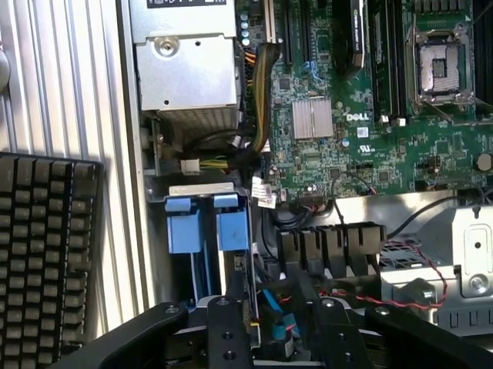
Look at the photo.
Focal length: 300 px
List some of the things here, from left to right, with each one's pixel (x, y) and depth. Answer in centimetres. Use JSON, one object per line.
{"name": "black keyboard", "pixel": [50, 207], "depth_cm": 32.7}
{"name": "silver heatsink", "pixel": [312, 118], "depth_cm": 34.0}
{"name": "green motherboard", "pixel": [408, 121], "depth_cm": 33.6}

